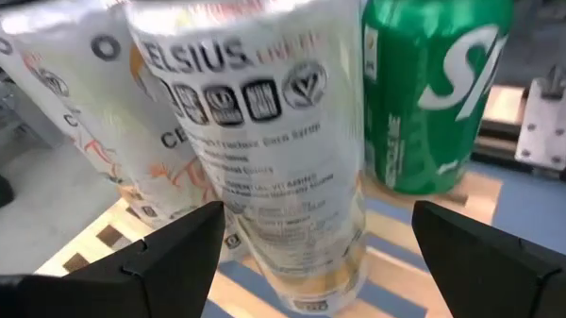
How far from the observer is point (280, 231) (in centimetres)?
9.9

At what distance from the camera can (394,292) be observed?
15.7 centimetres

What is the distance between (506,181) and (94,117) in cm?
41.9

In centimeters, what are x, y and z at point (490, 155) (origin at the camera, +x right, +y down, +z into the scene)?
(25.3, -0.5, 36.5)

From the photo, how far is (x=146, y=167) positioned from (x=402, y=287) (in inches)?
5.46

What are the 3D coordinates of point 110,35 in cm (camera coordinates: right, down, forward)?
(-5.4, -3.9, 9.7)

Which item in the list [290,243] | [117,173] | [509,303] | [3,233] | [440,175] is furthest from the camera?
[3,233]

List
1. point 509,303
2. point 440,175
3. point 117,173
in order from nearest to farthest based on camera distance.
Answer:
point 509,303 < point 117,173 < point 440,175

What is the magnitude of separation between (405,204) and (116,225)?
0.697ft

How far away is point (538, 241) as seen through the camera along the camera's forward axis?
30.1 cm

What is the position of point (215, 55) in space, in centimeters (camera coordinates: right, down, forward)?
(-1.3, -2.0, 6.1)

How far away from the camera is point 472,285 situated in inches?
2.97

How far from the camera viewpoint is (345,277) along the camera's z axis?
0.127 metres

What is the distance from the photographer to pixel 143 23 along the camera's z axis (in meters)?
0.063

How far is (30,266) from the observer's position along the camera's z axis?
1605 millimetres

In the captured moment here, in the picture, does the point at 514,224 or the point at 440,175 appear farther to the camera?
the point at 514,224

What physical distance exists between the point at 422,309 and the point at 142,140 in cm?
15.4

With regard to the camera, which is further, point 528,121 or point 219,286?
point 528,121

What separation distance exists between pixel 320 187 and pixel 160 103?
0.228 feet

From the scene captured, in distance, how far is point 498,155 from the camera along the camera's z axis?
35.9 cm

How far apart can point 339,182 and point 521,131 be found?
1.289ft

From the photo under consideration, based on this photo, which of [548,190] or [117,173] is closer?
[117,173]

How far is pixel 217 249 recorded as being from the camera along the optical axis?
0.323 ft
